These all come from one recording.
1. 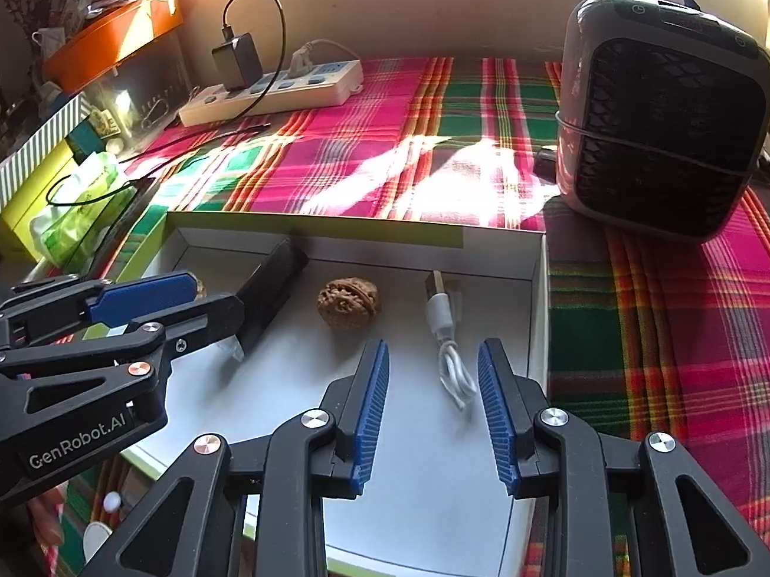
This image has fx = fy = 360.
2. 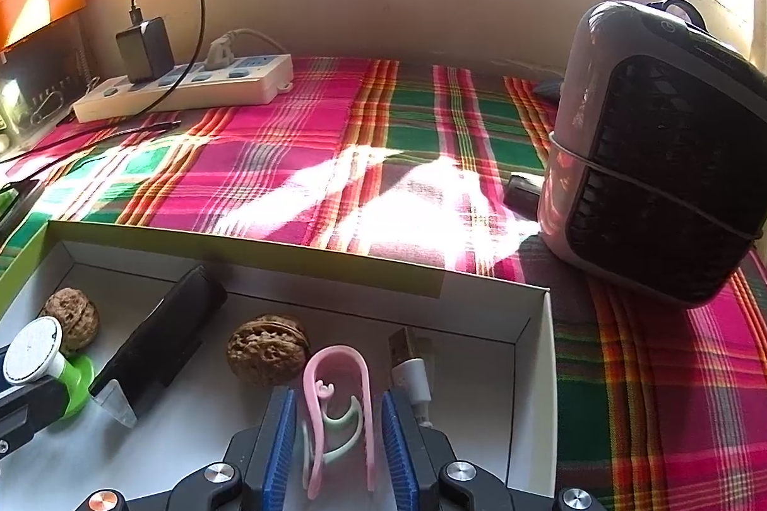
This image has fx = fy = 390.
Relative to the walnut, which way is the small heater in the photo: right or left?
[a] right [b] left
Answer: a
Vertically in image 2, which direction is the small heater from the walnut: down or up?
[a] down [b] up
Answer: b
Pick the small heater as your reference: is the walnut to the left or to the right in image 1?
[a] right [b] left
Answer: b
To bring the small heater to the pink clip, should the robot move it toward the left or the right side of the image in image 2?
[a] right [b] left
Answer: b
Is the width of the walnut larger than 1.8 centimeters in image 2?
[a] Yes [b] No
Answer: a
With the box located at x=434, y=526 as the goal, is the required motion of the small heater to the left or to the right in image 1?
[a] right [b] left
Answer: b
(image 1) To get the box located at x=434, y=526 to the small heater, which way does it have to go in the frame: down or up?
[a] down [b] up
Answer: b
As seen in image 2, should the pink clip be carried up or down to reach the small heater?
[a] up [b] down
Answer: a
